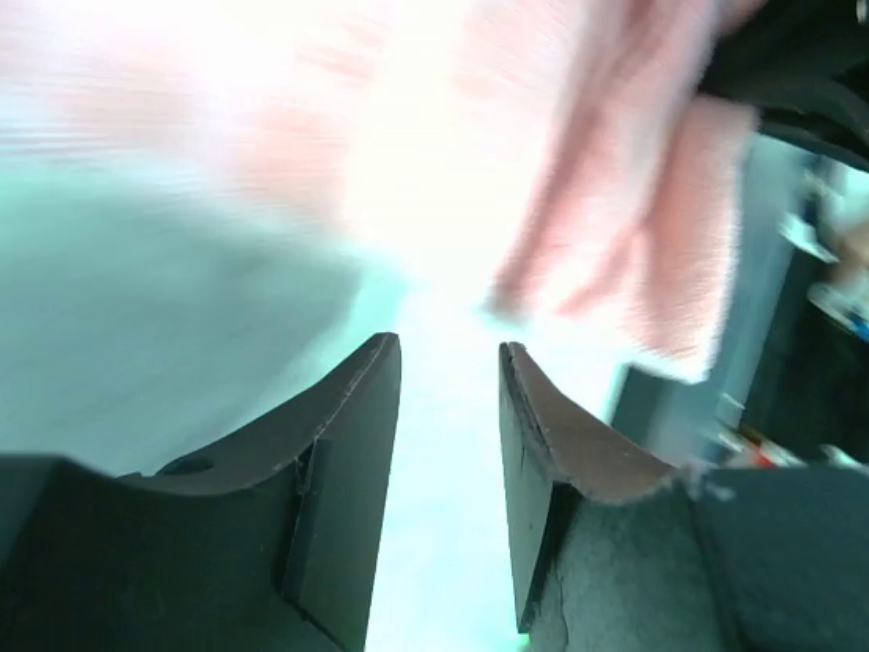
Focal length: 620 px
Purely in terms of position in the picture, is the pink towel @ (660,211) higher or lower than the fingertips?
higher
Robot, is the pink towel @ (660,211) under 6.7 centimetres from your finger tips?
no
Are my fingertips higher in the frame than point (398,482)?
yes
